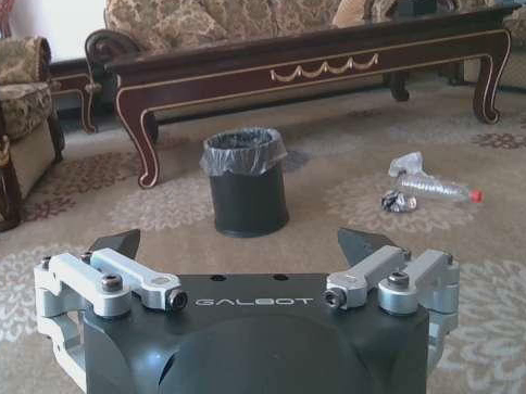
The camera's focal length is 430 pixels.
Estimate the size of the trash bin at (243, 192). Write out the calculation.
Real span ≈ 33.1 cm
Edges: (242, 129), (244, 237)
Apparent span = √((244 - 242)² + (237 - 129)²) = 108 px
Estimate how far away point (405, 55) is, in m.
1.748
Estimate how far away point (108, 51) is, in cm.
265.5
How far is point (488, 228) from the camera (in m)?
1.067
